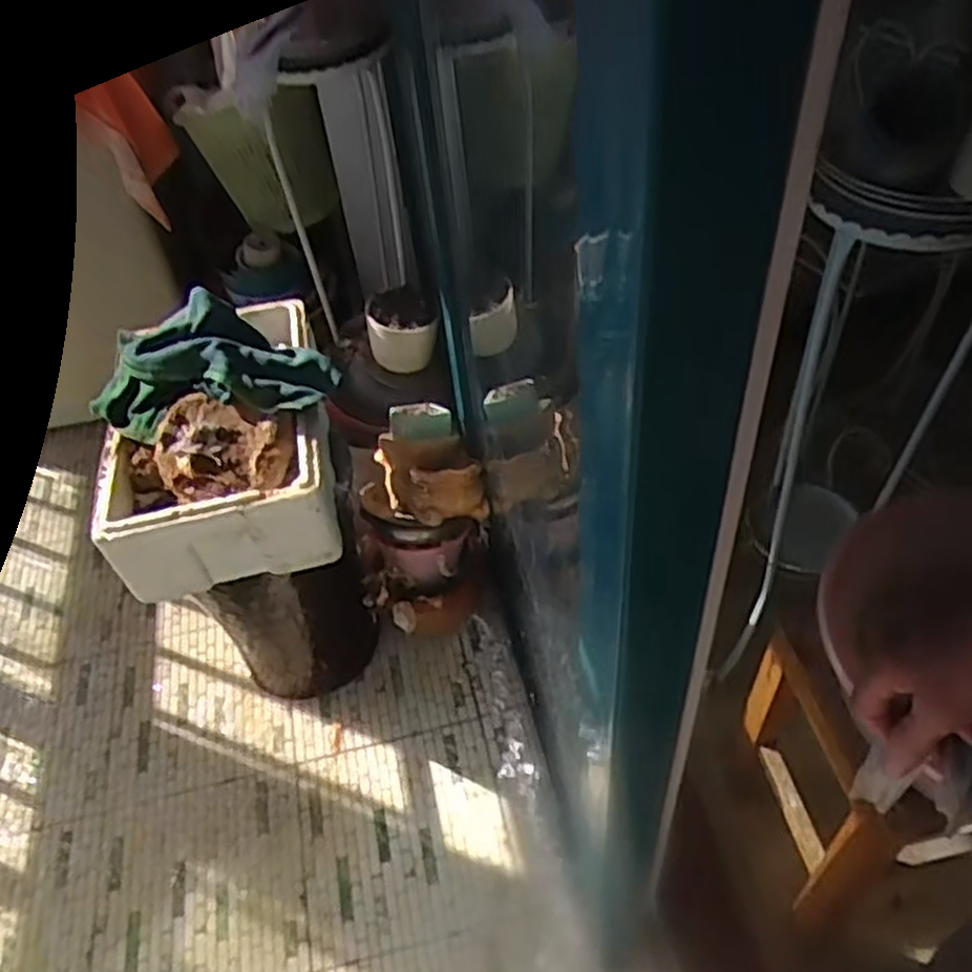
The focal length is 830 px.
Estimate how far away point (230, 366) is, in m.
1.015
